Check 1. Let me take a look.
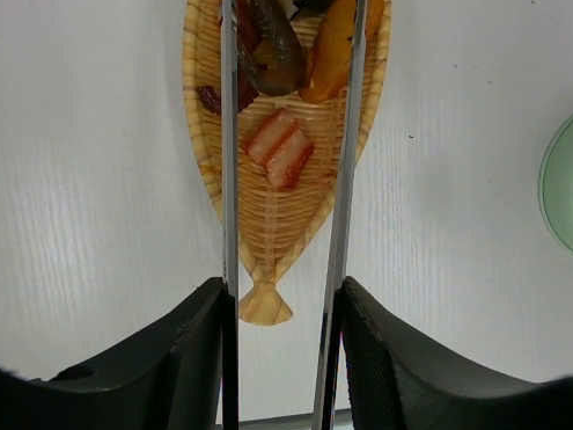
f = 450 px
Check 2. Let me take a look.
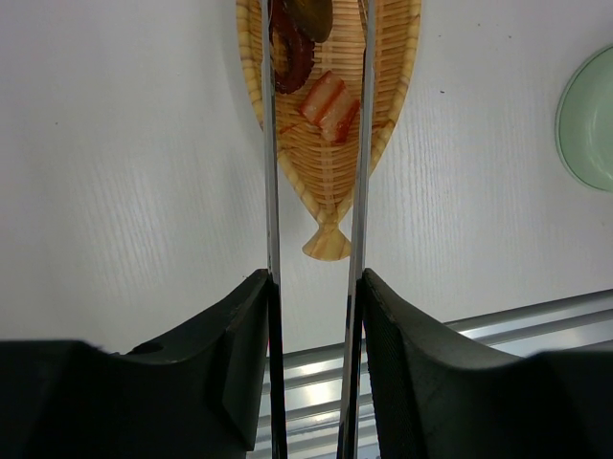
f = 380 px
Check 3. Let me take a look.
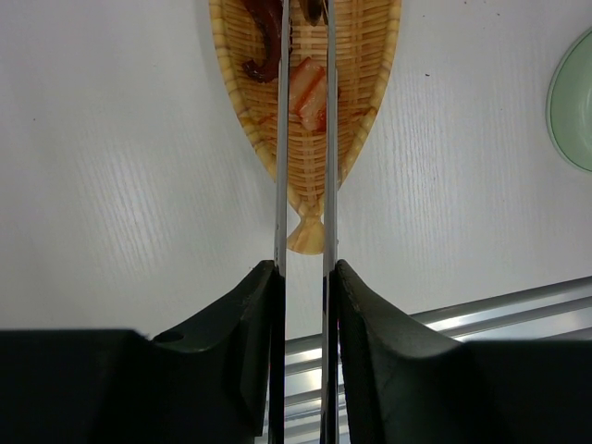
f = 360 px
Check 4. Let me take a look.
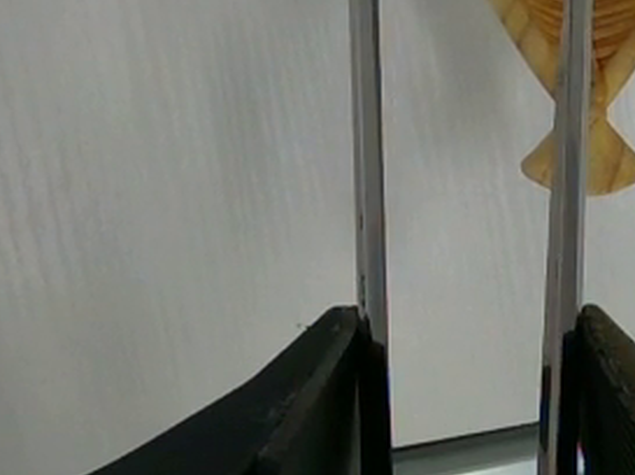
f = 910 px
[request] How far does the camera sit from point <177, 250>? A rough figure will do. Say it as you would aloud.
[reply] twenty-eight centimetres
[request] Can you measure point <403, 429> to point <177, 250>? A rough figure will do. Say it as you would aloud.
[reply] nine centimetres
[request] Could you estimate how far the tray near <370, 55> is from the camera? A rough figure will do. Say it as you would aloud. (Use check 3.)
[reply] twenty-two centimetres
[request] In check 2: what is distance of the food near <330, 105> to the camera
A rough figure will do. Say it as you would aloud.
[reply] twenty-four centimetres
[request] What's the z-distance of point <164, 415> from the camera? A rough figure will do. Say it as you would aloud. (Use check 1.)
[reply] eight centimetres
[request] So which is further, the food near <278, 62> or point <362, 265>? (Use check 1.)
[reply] point <362, 265>
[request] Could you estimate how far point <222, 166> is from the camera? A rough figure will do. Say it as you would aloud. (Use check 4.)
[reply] twenty-eight centimetres
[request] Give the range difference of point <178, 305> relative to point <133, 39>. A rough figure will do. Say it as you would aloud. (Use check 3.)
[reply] five centimetres
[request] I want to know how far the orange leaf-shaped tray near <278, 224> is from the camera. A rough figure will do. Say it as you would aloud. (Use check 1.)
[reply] twenty-five centimetres
